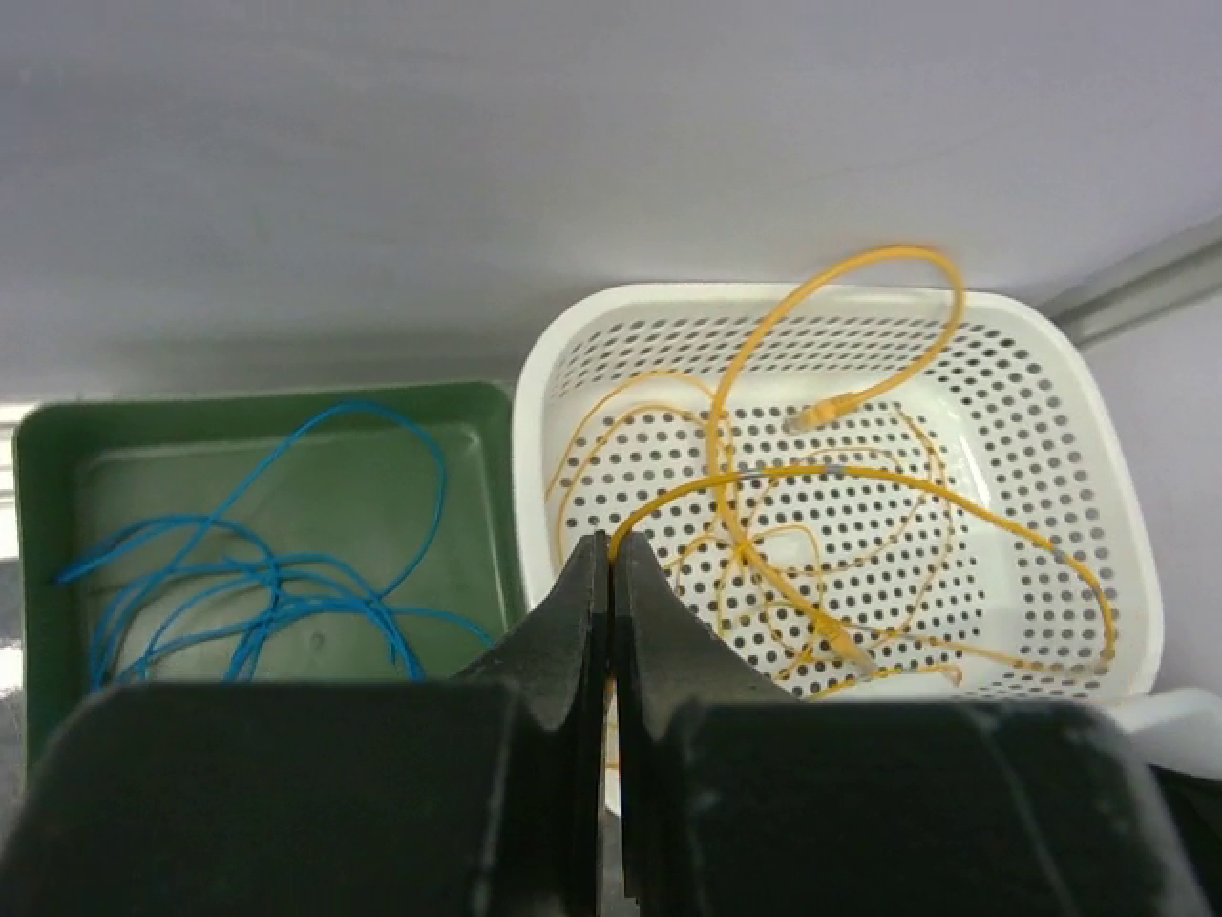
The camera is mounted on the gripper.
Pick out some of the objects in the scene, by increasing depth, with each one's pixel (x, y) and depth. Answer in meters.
blue cable: [300, 587], 0.331 m
dark green bin: [359, 490], 0.351 m
white perforated basket: [1016, 417], 0.473 m

